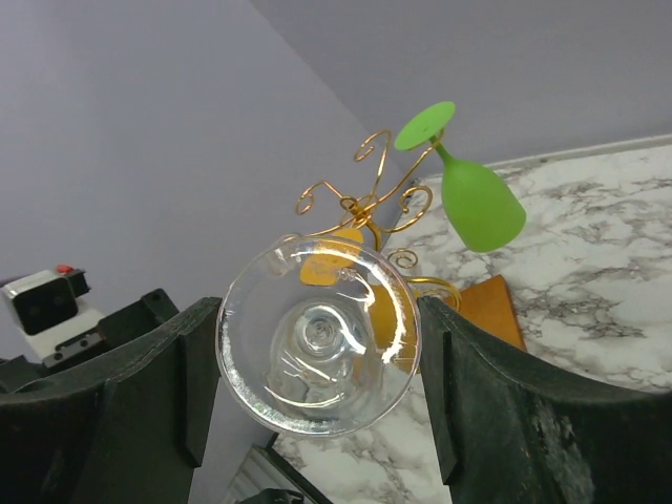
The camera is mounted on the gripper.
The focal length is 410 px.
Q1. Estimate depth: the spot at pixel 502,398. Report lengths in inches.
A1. About 3.0in from the camera.

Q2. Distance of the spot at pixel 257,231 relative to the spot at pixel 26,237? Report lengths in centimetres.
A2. That's roughly 38.8cm.

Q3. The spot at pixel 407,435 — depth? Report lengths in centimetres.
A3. About 63.2cm.

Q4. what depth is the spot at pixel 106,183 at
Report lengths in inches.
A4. I'd say 27.2in.

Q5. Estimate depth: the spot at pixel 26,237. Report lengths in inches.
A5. 24.8in.

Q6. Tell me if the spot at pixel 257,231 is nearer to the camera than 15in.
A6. No.

